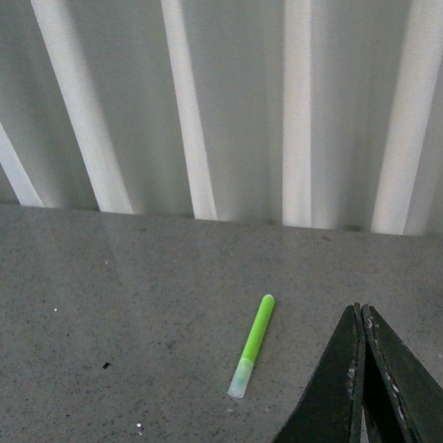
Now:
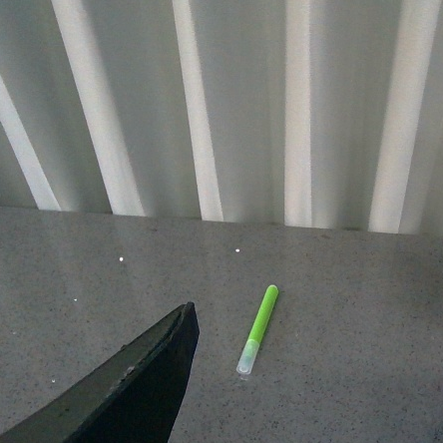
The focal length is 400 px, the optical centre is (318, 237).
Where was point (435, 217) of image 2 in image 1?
[442, 217]
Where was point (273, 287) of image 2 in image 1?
[269, 297]
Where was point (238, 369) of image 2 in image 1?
[230, 393]
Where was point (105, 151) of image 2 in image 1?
[89, 145]
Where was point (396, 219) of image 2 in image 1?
[401, 219]
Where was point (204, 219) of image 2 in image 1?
[196, 217]
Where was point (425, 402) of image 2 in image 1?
hidden
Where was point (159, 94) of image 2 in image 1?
[146, 83]
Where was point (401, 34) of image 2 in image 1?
[412, 20]
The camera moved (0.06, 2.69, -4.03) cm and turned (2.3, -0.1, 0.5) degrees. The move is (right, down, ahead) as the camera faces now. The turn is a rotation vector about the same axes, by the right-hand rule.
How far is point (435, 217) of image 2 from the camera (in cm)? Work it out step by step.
In image 1: (442, 217)
Lens distortion: small
With the camera's turn undone = (442, 217) rotated by (-2.3, 0.1, -0.5) degrees = (443, 232)
Shift in y = 232 - 217 = 15 px
Pixels from centre = 232 - 237 = -5 px
Depth = (focal length * move down - pixels from centre * move ahead) / shift = (400 * 2.69 - (-5) * (-4.03)) / 15 = (1076 - 20.15) / 15 = 1055.85 / 15 = 70.4 cm
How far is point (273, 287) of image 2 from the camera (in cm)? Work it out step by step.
In image 1: (269, 297)
Lens distortion: small
With the camera's turn undone = (269, 297) rotated by (-2.3, 0.1, -0.5) degrees = (270, 314)
Shift in y = 314 - 287 = 27 px
Pixels from centre = 314 - 237 = 77 px
Depth = (focal length * move down - pixels from centre * move ahead) / shift = (400 * 2.69 - 77 * (-4.03)) / 27 = (1076 - (-310.31)) / 27 = 1386.31 / 27 = 51.3 cm
